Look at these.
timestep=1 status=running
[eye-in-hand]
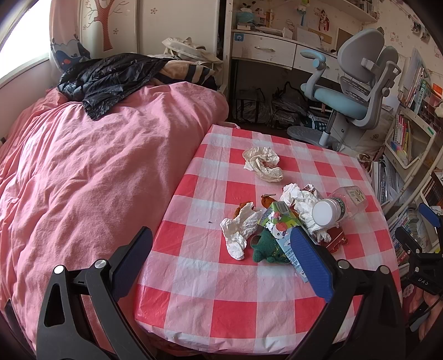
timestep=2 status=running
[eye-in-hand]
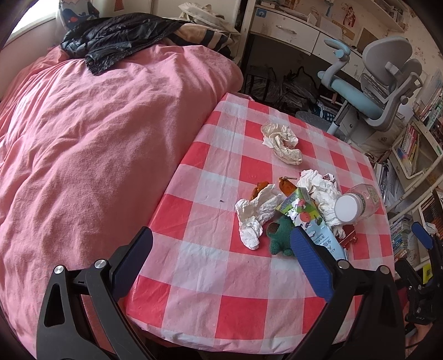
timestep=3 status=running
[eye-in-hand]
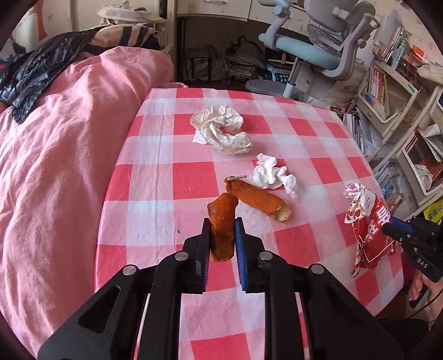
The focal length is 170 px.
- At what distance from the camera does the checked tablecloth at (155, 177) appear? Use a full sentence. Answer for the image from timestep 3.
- Along the camera's viewing axis, the checked tablecloth at (155, 177) is 20.7 cm out.
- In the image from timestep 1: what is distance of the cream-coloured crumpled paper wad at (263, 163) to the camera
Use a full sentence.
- The distance from the camera to the cream-coloured crumpled paper wad at (263, 163) is 34.7 cm.
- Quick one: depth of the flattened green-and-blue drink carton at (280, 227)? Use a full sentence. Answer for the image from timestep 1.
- Seen from the camera, the flattened green-and-blue drink carton at (280, 227) lies at a depth of 21.5 cm.
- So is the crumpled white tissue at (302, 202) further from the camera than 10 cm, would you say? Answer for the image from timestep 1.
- yes
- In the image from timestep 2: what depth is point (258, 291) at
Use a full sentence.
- The picture puts point (258, 291) at a depth of 16.5 cm.
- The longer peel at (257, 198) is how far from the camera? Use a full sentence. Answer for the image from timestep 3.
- Measured from the camera, the longer peel at (257, 198) is 19.6 cm away.
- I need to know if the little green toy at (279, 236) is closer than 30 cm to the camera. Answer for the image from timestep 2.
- yes
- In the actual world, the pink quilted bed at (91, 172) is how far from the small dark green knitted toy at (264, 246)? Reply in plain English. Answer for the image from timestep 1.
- Straight-line distance, the pink quilted bed at (91, 172) to the small dark green knitted toy at (264, 246): 31.9 cm.
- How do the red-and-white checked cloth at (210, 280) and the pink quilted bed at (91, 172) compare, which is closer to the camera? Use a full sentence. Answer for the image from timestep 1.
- Weighing the red-and-white checked cloth at (210, 280) against the pink quilted bed at (91, 172) for camera distance, the nearer is the red-and-white checked cloth.
